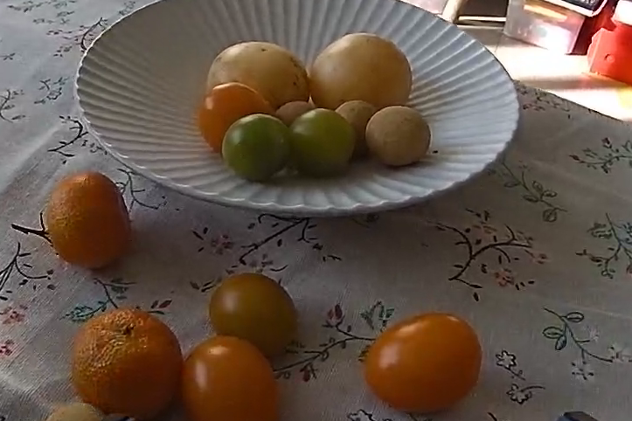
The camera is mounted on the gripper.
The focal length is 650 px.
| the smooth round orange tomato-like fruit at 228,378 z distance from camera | 19.4 cm |
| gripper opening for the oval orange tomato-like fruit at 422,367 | 3.7 cm |
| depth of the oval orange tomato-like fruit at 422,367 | 20.0 cm |
